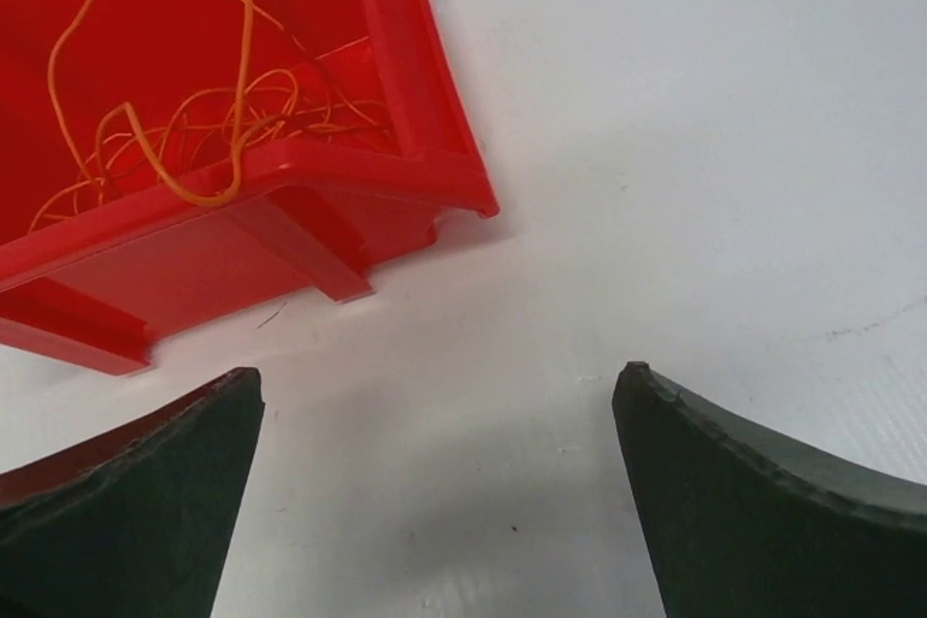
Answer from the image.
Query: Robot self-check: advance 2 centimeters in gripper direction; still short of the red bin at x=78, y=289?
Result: Yes
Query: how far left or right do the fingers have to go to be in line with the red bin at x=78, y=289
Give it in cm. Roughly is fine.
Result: left: 11
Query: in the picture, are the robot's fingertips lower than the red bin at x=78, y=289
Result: Yes
